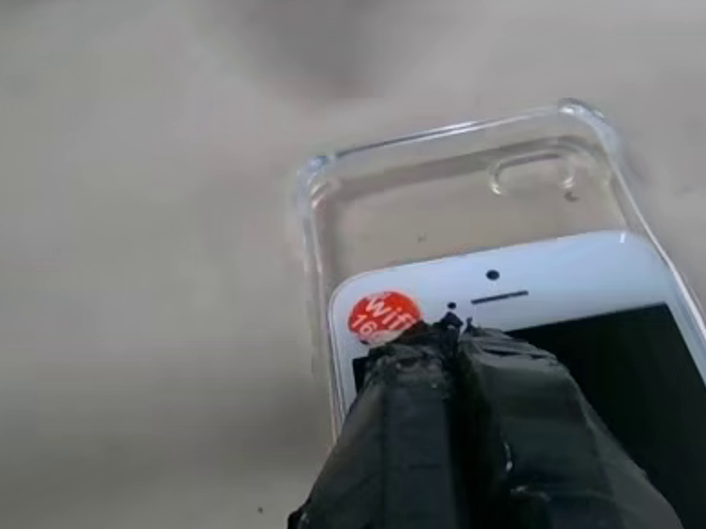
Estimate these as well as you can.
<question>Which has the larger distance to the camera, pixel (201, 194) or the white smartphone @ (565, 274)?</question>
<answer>Pixel (201, 194) is further.</answer>
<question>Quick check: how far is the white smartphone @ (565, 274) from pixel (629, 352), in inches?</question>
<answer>It comes to 0.6 in.</answer>
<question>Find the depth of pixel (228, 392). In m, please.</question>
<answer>Roughly 0.116 m.</answer>
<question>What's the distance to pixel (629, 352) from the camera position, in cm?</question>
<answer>Looks like 11.0 cm.</answer>
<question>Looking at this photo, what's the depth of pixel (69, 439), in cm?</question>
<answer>It's about 11.5 cm away.</answer>
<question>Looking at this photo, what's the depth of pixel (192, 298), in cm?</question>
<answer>Depth: 12.6 cm.</answer>
